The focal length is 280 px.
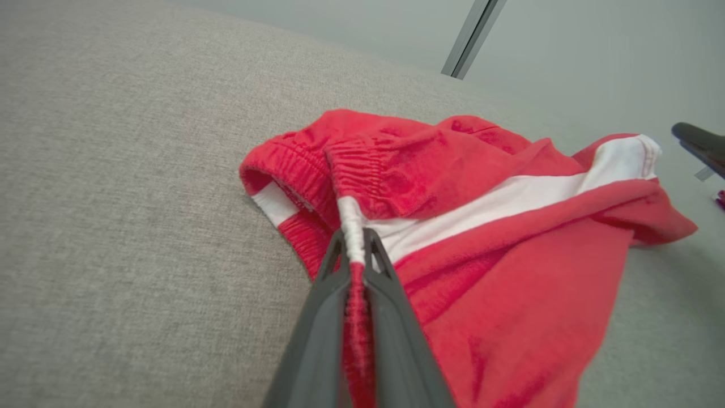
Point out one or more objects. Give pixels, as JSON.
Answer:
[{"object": "pinched waistband", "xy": [352, 226]}]

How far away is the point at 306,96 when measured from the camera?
21.4cm

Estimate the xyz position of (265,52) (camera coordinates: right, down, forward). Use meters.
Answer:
(-0.089, -0.152, 0.253)

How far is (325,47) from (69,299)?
321mm

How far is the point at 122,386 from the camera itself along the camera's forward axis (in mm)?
86

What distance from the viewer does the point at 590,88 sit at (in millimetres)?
703

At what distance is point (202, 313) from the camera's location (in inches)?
4.10

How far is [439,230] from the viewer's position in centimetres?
14.3

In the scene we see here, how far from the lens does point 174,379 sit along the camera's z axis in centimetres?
9.1

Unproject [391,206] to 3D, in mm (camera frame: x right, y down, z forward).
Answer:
(13, -5, 126)

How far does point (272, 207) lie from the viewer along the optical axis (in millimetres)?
136

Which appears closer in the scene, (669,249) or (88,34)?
(88,34)

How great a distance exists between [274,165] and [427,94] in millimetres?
218

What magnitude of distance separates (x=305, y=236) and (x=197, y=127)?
9.7 cm

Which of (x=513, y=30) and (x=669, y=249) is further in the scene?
(x=513, y=30)

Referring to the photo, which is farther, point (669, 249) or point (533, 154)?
point (669, 249)

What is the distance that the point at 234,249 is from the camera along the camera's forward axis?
0.122 meters

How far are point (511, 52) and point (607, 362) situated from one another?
28.15 inches
